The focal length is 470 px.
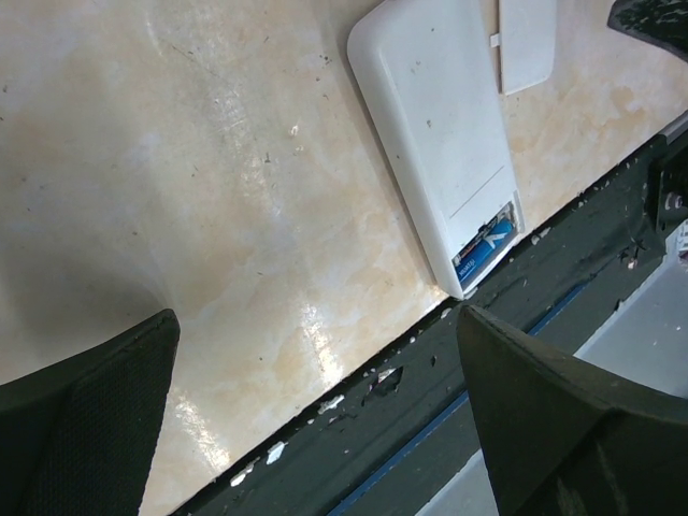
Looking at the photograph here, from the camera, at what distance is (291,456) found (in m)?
0.20

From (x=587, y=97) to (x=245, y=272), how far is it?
21.8cm

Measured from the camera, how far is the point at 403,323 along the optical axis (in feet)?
0.74

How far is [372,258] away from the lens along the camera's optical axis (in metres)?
0.20

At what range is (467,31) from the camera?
16.7cm

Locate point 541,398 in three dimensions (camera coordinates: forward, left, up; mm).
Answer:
(97, -40, -29)

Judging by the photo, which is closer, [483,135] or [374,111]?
[374,111]

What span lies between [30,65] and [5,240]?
4.5 cm

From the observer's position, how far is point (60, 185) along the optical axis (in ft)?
0.40

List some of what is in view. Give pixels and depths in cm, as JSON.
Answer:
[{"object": "black rail", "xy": [427, 374], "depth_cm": 24.7}]

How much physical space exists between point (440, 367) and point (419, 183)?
0.378ft

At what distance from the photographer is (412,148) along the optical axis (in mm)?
170

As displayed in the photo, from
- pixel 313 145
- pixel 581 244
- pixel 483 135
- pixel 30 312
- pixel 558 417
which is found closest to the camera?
pixel 558 417

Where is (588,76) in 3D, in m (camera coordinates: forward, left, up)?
(0.257, -0.133, 0.099)

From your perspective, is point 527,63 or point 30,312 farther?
point 527,63

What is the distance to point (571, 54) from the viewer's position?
24.1cm

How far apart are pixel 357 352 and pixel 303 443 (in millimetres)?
47

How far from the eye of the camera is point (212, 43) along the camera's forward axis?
0.13m
